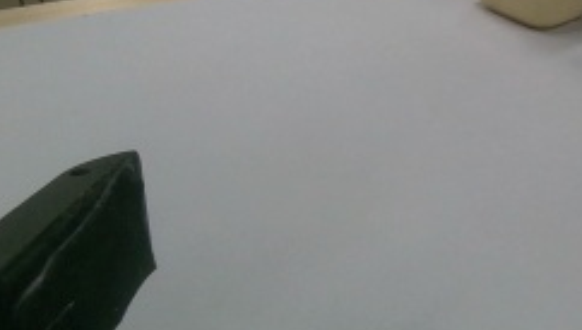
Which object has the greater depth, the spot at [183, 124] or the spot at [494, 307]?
The spot at [183, 124].
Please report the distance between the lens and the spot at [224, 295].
20.5 cm.
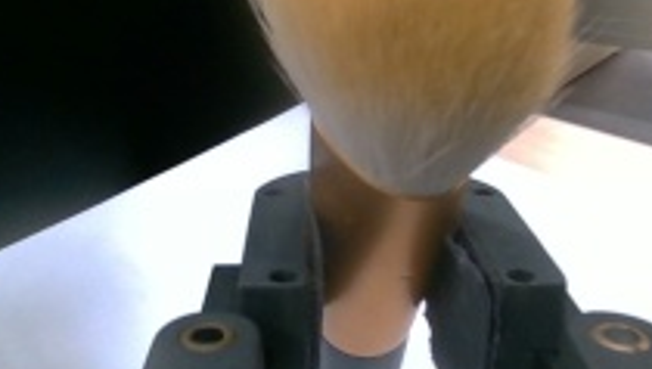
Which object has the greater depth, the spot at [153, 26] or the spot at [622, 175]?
The spot at [153, 26].
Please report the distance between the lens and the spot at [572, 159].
51.4 cm.
